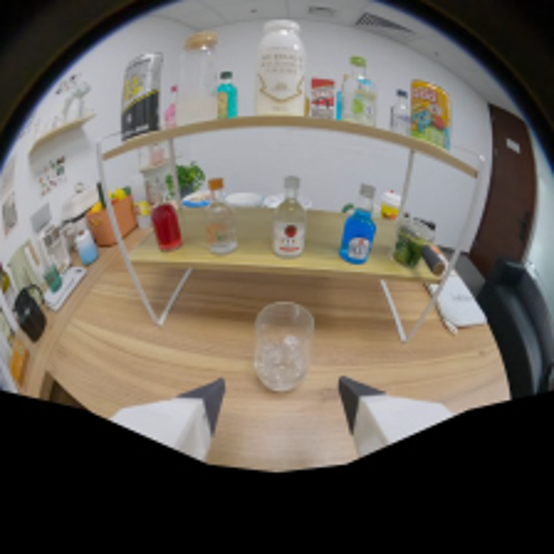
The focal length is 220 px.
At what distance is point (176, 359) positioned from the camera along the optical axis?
12.57 inches

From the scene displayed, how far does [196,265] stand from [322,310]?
258 millimetres

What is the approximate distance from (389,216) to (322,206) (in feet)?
4.876

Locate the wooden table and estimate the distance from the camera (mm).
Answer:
(137,340), 341 mm

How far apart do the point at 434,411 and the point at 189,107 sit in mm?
305

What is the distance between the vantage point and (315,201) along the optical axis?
1996 mm

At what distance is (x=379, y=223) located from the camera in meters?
0.380

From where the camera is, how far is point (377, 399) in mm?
89

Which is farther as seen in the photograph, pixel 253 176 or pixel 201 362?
pixel 253 176

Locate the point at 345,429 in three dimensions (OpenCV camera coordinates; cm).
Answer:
(9.5, 21.1, 23.7)

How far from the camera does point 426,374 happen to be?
0.945 feet

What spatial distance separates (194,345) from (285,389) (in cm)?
17.8

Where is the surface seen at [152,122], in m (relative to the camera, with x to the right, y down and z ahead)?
(-0.152, -0.190, 0.173)

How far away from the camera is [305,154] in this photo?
67.45 inches

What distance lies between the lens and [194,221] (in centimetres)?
37.2

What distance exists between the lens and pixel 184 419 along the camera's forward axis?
0.073 m

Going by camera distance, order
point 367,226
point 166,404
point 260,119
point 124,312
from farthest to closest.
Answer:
1. point 124,312
2. point 367,226
3. point 260,119
4. point 166,404
